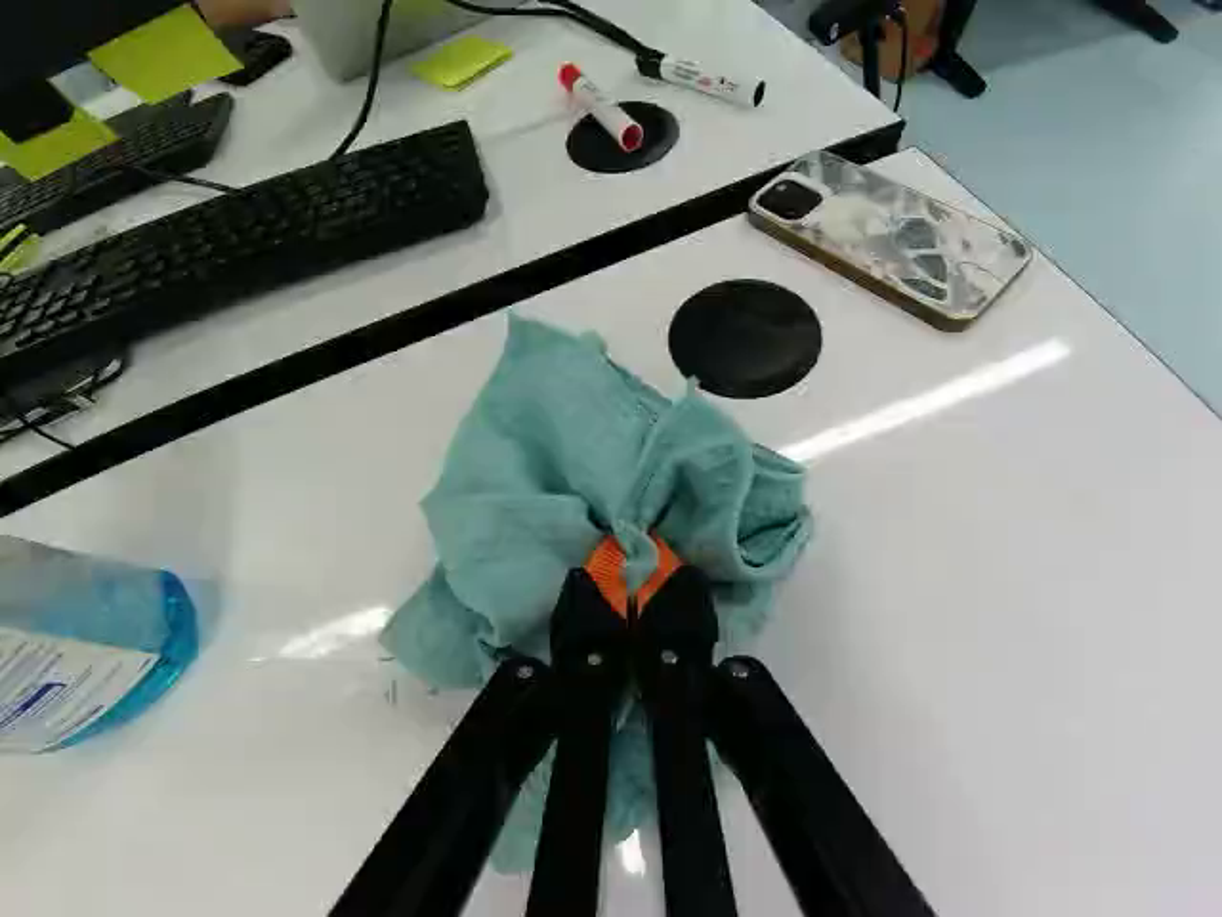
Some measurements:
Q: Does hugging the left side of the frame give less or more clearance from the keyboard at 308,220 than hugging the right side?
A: less
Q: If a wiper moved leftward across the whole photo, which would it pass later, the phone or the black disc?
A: the black disc
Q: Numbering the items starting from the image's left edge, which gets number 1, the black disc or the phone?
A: the black disc
